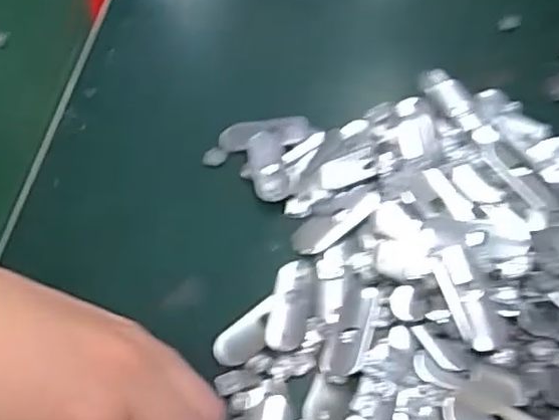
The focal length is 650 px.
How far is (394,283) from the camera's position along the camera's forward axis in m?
0.323

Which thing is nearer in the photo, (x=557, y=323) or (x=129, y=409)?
(x=129, y=409)

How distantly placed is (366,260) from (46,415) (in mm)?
172

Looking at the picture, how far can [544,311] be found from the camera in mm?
303

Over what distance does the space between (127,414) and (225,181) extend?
0.553ft

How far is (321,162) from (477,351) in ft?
0.428

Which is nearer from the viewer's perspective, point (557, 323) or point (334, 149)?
point (557, 323)

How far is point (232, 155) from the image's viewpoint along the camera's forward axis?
0.375 meters

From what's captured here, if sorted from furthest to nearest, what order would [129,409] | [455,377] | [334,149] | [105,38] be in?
[105,38], [334,149], [455,377], [129,409]

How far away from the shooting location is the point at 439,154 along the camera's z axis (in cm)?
35.1

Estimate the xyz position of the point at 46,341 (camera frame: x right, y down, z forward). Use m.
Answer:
(-0.082, 0.046, 0.233)

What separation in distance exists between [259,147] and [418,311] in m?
0.133

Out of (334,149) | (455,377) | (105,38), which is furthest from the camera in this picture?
(105,38)

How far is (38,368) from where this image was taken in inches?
8.89

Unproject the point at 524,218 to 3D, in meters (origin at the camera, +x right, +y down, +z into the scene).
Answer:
(0.122, 0.004, 0.321)

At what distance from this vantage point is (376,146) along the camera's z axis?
0.361m

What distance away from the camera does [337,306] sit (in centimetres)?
32.3

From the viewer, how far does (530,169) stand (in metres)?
0.334

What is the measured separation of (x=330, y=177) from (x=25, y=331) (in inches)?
7.13

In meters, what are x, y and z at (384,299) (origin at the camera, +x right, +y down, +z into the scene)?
(0.052, 0.045, 0.322)

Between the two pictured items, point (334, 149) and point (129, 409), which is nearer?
point (129, 409)

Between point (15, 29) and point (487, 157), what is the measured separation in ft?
4.403

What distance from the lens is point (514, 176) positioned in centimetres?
33.4
